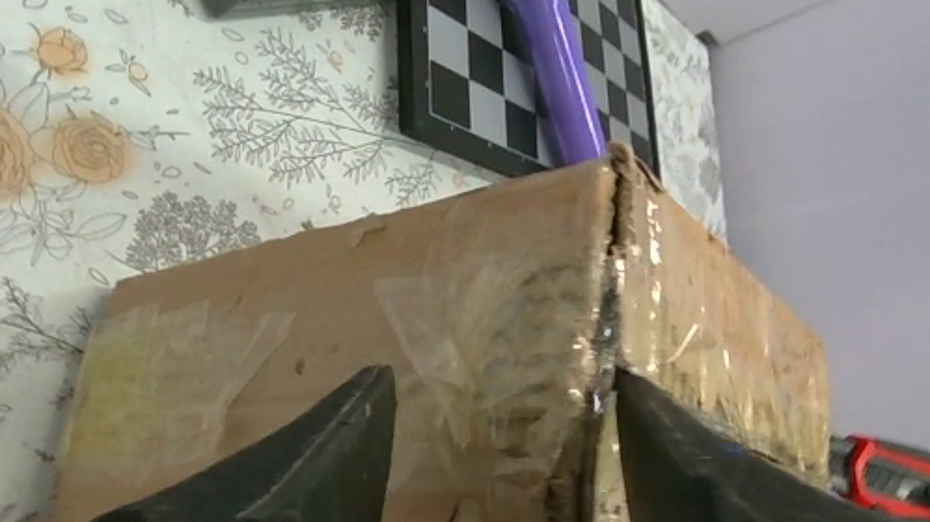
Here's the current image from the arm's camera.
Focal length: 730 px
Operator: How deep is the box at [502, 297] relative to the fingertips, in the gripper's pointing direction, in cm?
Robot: 1.8
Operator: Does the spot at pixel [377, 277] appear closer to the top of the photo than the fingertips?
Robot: yes
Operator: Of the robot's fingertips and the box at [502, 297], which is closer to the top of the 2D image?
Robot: the box at [502, 297]
